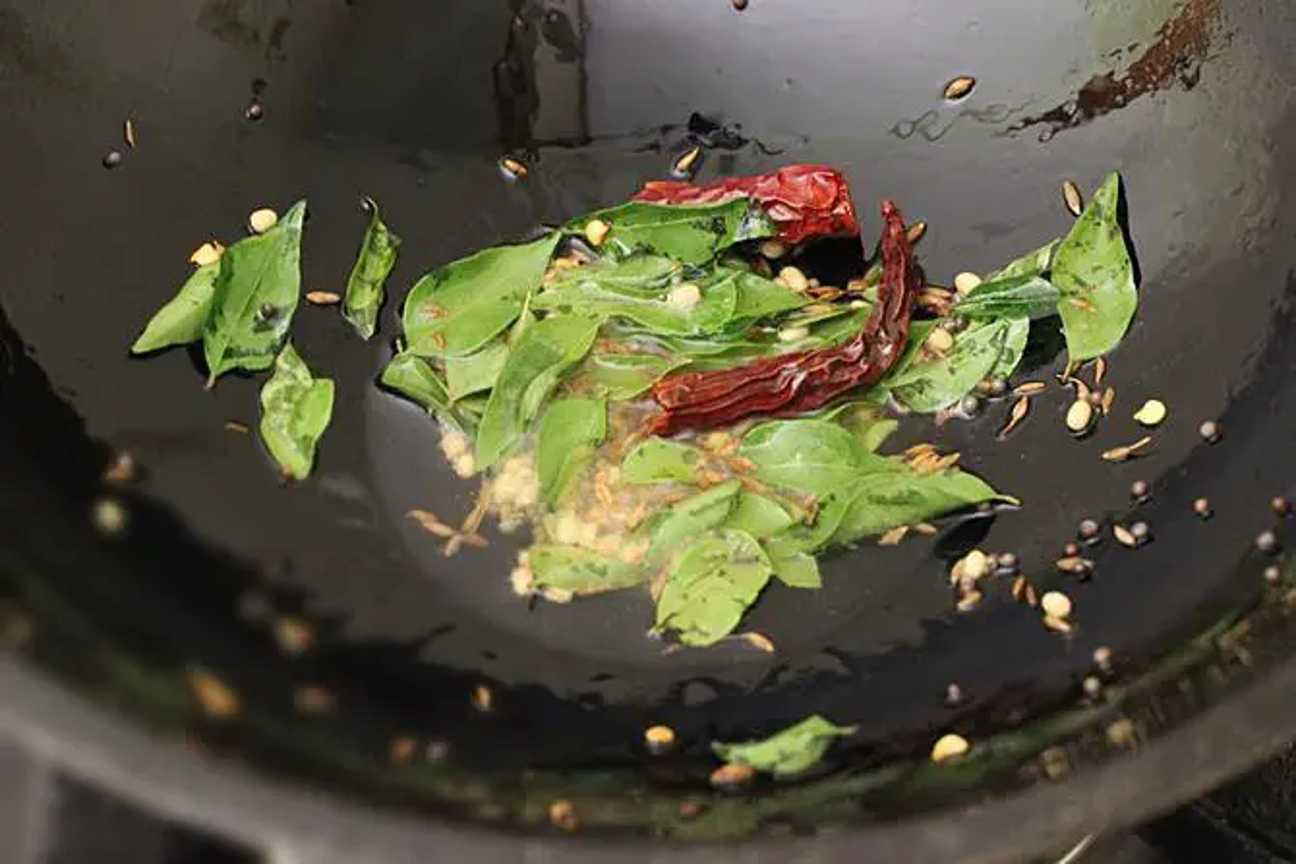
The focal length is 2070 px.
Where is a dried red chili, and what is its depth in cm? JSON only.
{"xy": [801, 366], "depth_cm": 34.0}
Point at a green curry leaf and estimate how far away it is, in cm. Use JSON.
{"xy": [677, 229], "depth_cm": 35.5}
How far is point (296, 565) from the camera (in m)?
0.319
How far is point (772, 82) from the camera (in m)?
0.371
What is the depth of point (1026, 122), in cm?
36.5
